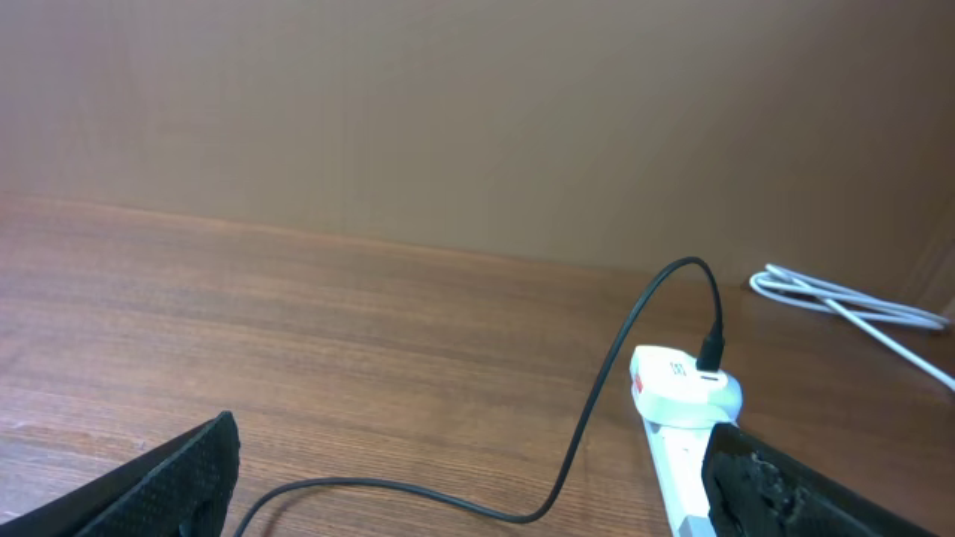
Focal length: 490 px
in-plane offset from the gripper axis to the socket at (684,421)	14.3 centimetres to the right, 16.2 centimetres down
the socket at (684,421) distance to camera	32.9 centimetres
